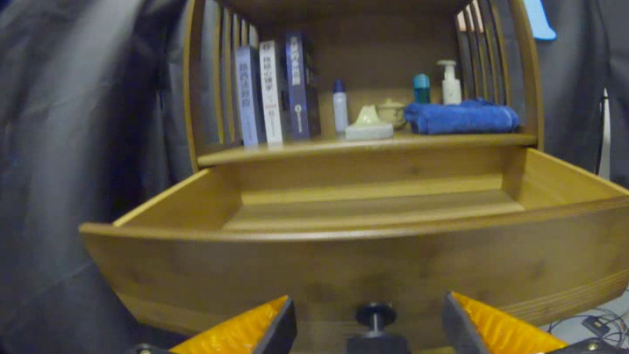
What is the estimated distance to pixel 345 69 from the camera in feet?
2.277

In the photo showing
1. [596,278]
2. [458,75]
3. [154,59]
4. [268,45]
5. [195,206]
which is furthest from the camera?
[154,59]

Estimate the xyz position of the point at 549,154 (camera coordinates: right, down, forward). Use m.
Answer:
(0.757, -0.102, 0.708)

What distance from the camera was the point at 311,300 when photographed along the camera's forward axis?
0.585 feet

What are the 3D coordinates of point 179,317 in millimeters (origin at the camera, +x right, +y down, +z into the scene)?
(-132, 141, 213)

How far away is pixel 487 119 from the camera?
390 mm

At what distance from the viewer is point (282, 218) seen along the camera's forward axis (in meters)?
0.459

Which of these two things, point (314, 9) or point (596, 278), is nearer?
point (596, 278)

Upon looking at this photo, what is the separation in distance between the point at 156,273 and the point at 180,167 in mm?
692

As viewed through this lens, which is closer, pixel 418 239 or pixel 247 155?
pixel 418 239

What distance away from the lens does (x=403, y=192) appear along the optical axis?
0.487m

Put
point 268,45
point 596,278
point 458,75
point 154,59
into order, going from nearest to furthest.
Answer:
point 596,278, point 268,45, point 458,75, point 154,59

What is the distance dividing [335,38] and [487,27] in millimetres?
385

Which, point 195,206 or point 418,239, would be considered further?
point 195,206

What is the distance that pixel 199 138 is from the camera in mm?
441

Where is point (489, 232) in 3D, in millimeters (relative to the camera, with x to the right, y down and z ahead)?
(103, 38, 146)

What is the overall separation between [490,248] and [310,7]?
2.287 feet

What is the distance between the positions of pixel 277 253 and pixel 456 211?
324 millimetres

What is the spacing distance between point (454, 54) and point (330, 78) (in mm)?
340

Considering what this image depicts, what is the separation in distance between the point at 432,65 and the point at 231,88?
49.9 centimetres

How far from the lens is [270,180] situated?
1.708 feet

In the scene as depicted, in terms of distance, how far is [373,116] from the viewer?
1.388 feet

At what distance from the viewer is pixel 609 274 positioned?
13.6 centimetres
